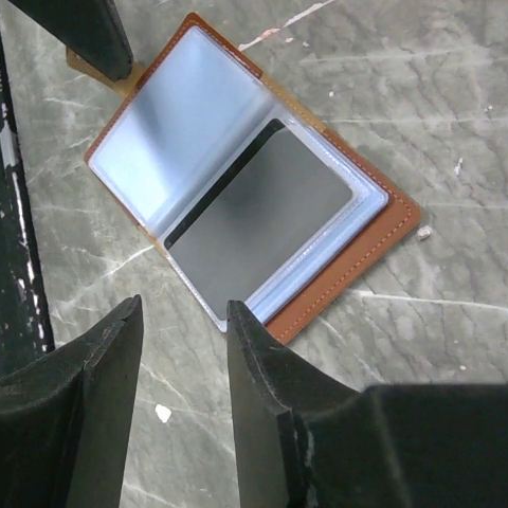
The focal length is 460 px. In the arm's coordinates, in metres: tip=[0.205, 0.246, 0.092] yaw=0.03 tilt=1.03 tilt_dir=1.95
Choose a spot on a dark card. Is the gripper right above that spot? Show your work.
Dark card: pixel (261, 217)
Going straight down, the gripper lands at: (266, 301)
Offset right in the image ≈ -0.002 m
Offset up in the image ≈ 0.038 m
Image right, in the arm's axes = (cos(yaw), sin(yaw)) = (cos(0.03), sin(0.03)) = (1.000, 0.030)
Image up, in the arm's axes = (-sin(yaw), cos(yaw)) = (-0.030, 1.000)
Move = offset right × image right + offset up × image up = -0.002 × (1.000, 0.030) + 0.038 × (-0.030, 1.000) = (-0.003, 0.038) m
New position = tip + move = (0.205, 0.246) + (-0.003, 0.038) = (0.202, 0.284) m
Distance to move = √((-0.003)² + 0.038²) = 0.038 m
Lined up (within 0.02 m)? 0.038 ≥ 0.02, so no
